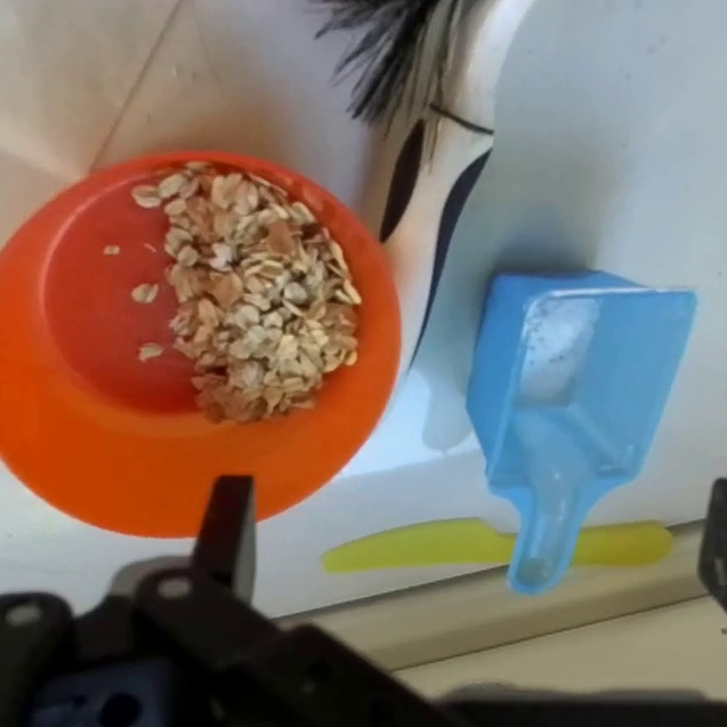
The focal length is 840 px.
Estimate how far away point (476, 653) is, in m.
0.401
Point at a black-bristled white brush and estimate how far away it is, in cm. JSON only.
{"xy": [431, 43], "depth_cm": 23.5}
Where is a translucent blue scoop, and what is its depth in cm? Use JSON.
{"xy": [583, 332], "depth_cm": 30.9}
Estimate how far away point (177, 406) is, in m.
0.284
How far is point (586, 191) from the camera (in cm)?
29.1
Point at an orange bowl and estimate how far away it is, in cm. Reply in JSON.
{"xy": [102, 437], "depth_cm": 27.2}
